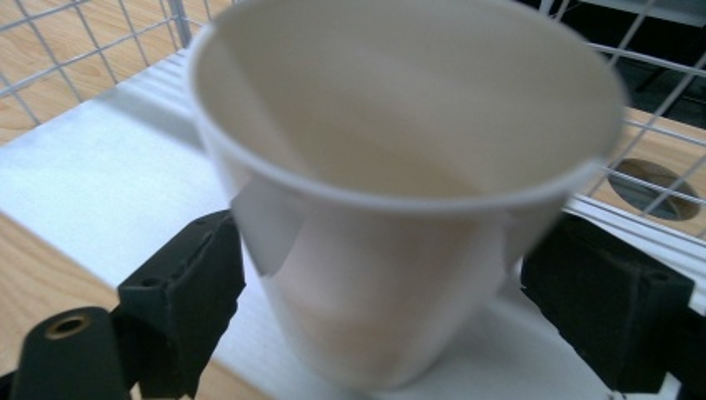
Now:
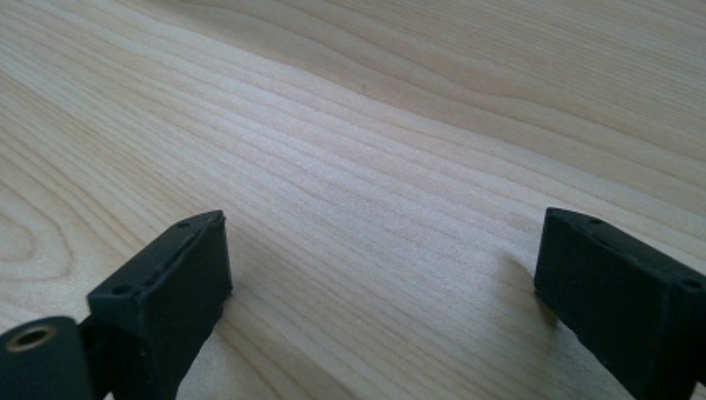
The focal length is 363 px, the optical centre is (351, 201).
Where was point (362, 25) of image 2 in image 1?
out of view
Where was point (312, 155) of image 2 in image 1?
out of view
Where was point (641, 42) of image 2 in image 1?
out of view
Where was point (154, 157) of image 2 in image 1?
out of view
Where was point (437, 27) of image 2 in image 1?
out of view
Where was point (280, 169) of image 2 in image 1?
out of view
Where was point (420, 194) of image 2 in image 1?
out of view
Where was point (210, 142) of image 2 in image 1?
out of view
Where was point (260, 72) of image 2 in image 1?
out of view
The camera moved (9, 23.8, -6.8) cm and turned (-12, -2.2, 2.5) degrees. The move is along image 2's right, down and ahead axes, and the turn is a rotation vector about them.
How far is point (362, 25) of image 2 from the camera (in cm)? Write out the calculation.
Same point in image 1: out of view, so can't triangulate
Depth ≈ 15.1 cm
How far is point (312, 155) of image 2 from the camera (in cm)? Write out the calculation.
Same point in image 1: out of view, so can't triangulate
Depth ≈ 12.0 cm
